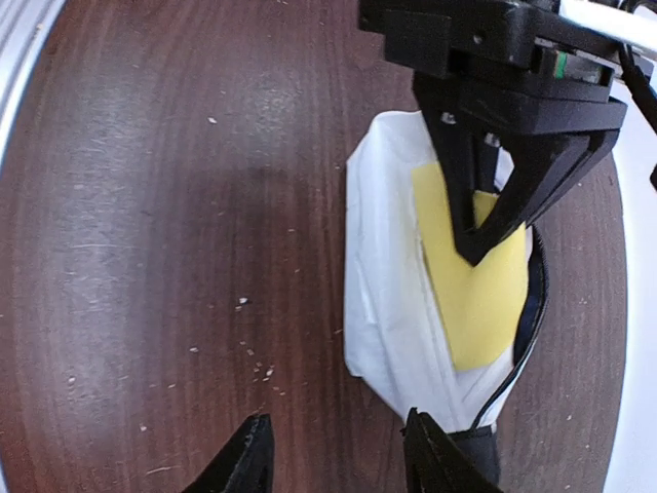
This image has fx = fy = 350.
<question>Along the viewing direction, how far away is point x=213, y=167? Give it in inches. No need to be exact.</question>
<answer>Measured from the camera, point x=213, y=167 is 8 inches away.</answer>
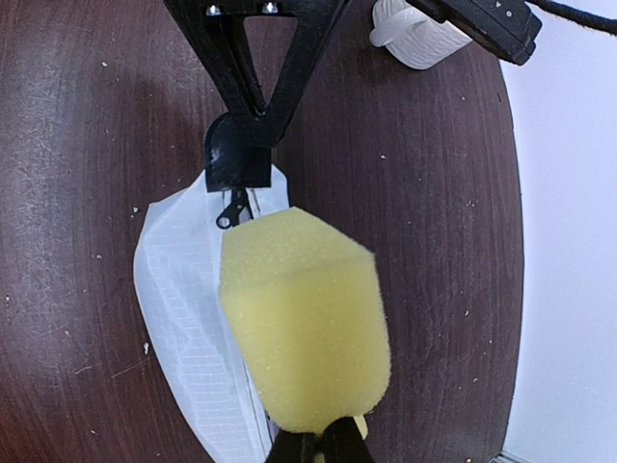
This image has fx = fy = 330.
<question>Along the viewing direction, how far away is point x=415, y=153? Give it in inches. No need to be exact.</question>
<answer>Measured from the camera, point x=415, y=153 is 13 inches away.</answer>
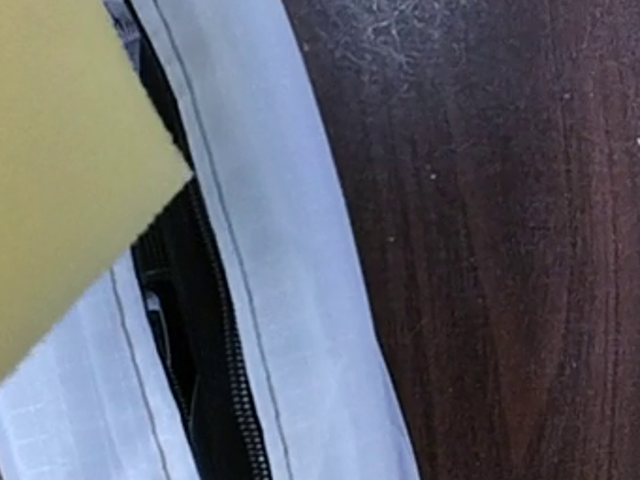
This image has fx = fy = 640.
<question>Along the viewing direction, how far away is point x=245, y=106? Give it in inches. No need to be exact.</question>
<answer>Measured from the camera, point x=245, y=106 is 4 inches away.</answer>
